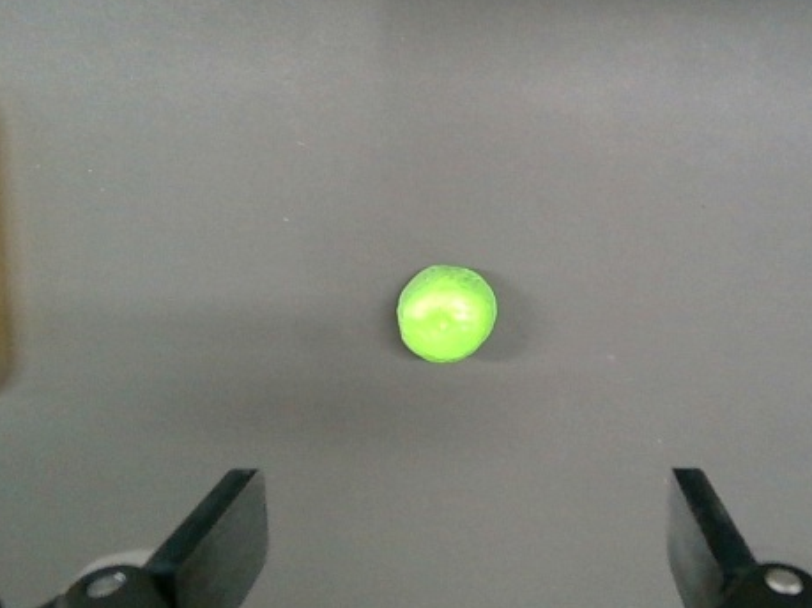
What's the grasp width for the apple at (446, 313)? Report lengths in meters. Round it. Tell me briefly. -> The true width of the apple at (446, 313) is 0.08m.
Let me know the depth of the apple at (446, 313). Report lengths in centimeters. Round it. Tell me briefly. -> Relative to the camera, the apple at (446, 313) sits at a depth of 49cm.
